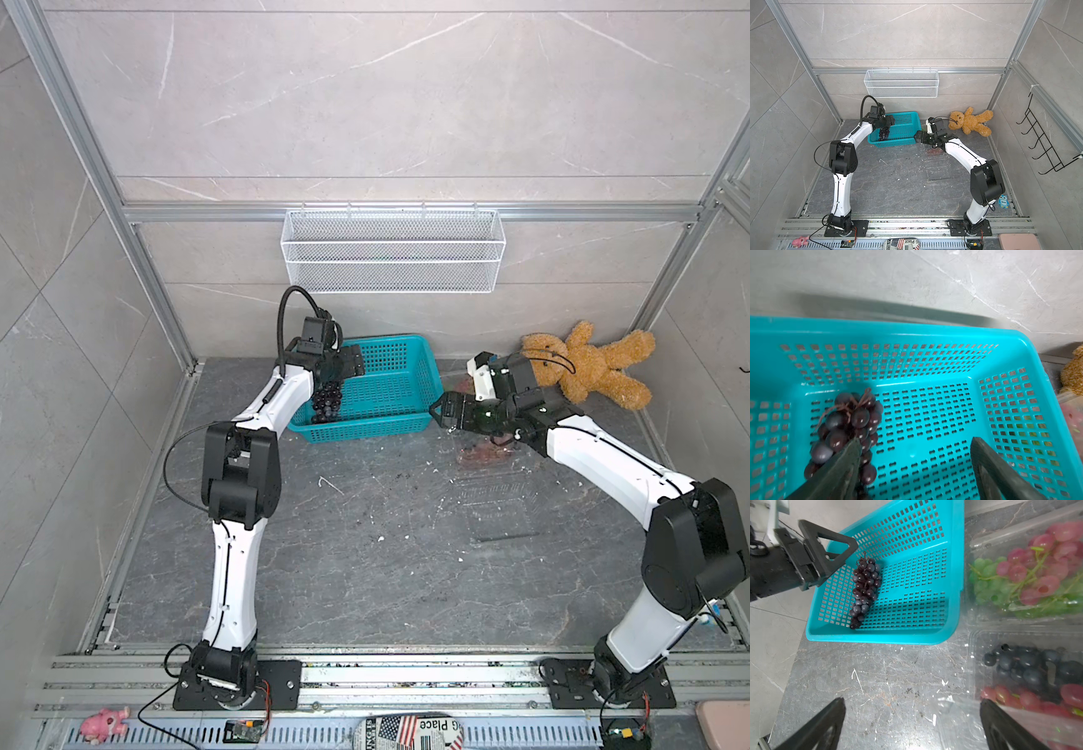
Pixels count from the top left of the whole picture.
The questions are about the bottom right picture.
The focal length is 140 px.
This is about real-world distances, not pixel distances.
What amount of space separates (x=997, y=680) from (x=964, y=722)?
0.268ft

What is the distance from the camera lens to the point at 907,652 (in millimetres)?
304

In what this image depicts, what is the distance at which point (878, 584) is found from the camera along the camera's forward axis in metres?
0.370

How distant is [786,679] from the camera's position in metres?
0.559

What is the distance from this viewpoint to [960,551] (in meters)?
0.181

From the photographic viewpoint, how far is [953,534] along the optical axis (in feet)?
0.634

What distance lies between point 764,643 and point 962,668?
2.236 feet

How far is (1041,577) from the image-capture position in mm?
163

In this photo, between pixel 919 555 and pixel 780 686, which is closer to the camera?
pixel 919 555

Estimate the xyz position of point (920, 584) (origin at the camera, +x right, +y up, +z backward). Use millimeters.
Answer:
(8, 87, -323)

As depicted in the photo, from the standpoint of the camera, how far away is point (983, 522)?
0.956 feet

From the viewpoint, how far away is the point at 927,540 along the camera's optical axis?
0.318 metres

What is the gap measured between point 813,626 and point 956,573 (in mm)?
335

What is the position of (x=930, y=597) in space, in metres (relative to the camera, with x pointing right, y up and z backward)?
(0.029, 0.057, -0.303)

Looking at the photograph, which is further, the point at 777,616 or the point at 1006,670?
the point at 777,616

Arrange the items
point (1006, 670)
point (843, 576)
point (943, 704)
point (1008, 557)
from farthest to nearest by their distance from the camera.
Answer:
point (843, 576) → point (943, 704) → point (1006, 670) → point (1008, 557)

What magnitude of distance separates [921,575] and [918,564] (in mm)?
30
